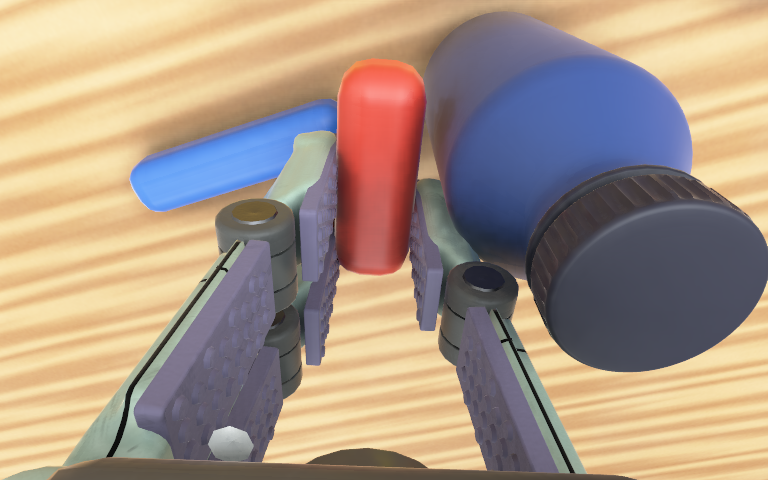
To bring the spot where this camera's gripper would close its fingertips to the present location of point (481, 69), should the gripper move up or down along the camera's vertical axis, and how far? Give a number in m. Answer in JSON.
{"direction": "up", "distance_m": 0.040}

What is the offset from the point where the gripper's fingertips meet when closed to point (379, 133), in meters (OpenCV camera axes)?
(0.002, -0.023, -0.019)

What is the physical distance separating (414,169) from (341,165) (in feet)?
0.062

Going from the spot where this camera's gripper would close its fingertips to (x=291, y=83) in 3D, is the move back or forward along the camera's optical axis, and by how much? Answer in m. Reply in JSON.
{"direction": "forward", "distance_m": 0.051}

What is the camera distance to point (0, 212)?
21.3 cm

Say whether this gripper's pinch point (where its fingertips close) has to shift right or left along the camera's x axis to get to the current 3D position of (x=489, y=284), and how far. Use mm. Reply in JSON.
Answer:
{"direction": "right", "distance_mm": 24}

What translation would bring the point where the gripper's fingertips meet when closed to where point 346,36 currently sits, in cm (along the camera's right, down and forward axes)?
(-1.1, -7.3, 4.2)

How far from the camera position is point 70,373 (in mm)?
267

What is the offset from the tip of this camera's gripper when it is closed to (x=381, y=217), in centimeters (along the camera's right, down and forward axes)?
(0.2, -0.4, -0.7)

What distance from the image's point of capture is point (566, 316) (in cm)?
7.6

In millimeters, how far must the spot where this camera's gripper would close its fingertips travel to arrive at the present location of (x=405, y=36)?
85

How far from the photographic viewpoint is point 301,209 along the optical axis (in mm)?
96

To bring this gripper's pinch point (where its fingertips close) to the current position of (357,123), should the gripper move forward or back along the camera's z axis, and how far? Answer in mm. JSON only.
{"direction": "back", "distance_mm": 19}

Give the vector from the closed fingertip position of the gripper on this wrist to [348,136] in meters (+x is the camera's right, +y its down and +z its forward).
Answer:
(-0.006, -0.023, -0.017)

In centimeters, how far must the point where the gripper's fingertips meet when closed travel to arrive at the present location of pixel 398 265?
1.2

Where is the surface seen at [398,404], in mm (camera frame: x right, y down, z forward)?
(9, 97, 280)

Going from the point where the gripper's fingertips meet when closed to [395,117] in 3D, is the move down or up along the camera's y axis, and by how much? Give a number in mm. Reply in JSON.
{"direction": "up", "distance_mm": 27}

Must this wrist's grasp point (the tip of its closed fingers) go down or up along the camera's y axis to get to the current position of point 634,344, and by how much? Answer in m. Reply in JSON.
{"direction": "down", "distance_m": 0.019}

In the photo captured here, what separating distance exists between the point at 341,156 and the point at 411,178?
0.019m

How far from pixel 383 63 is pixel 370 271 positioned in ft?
0.184
